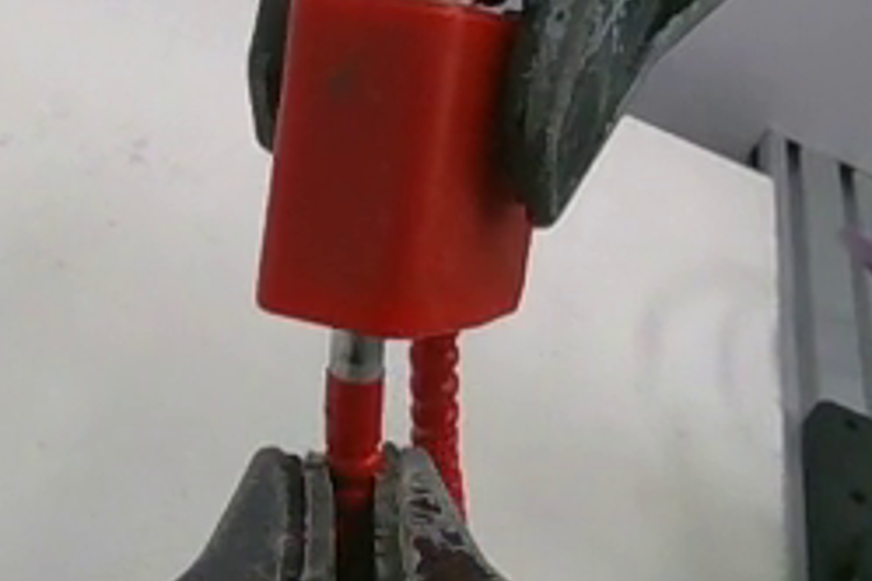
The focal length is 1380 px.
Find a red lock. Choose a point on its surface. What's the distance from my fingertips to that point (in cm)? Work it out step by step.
Where the fingertips would meet: pixel (360, 481), depth ≈ 14.9 cm
Red lock: pixel (400, 229), depth ≈ 12.1 cm
Ahead = object depth − fingertip depth = 12.1 − 14.9 = -2.8 cm
Right of the fingertips ≈ 0.4 cm
Down from the fingertips ≈ -2.6 cm
Distance = √(ahead² + right² + down²) = √((-2.8)² + 0.4² + (-2.6)²) = 3.8 cm
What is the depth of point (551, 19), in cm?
12.2
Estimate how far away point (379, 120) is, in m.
0.12
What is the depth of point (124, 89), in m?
0.53
